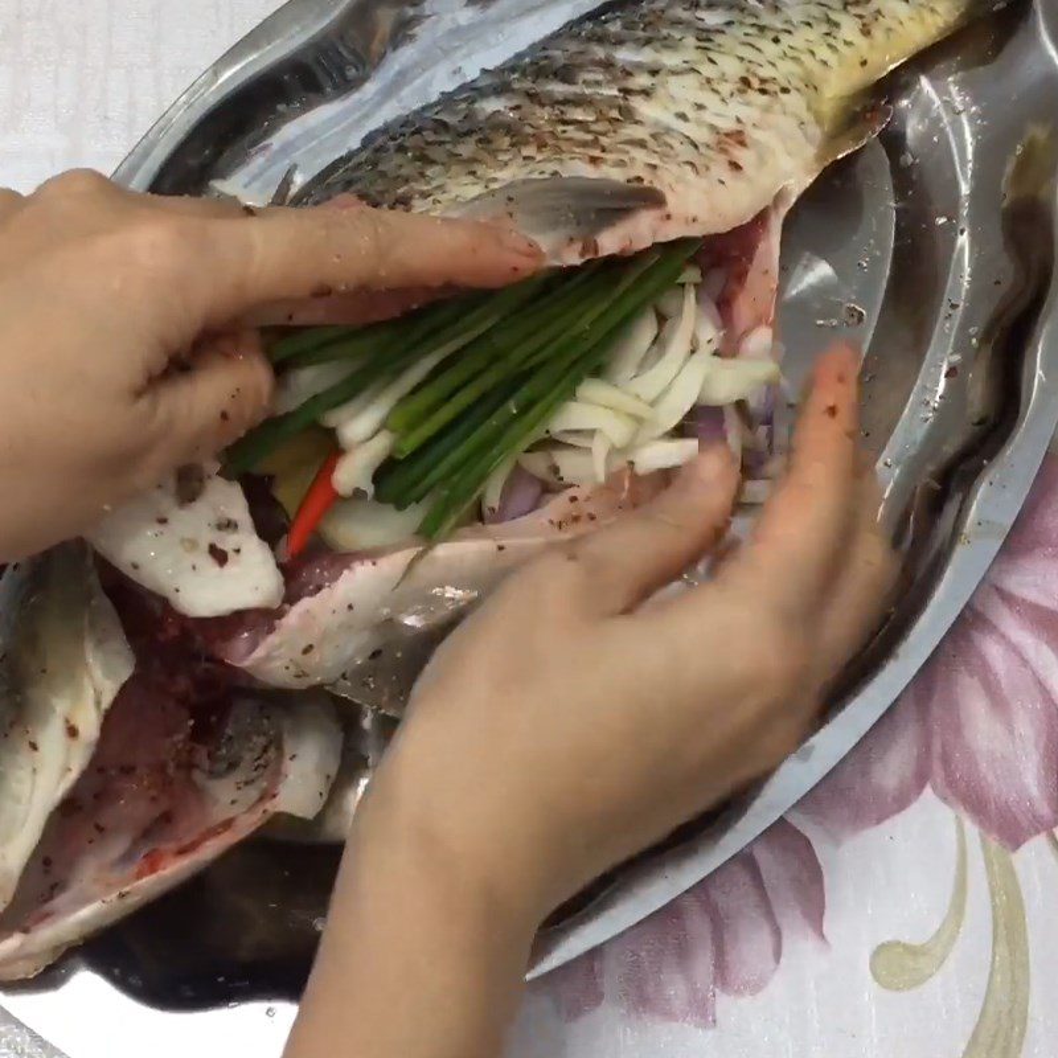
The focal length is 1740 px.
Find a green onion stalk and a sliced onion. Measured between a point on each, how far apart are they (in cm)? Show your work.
Green onion stalk: pixel (472, 374), depth ≈ 47.8 cm
Sliced onion: pixel (668, 352), depth ≈ 51.3 cm
Offset in the image plane ≈ 5.8 cm
Depth offset = 51.3 − 47.8 = 3.5 cm
Straight-line distance = √(offset in the image plane² + depth offset²) = √(5.8² + 3.5²) = 6.8 cm
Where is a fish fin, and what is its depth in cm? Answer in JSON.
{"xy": [565, 208], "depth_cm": 48.1}
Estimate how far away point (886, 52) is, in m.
0.535
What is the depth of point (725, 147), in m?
0.513
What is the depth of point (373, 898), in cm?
41.5
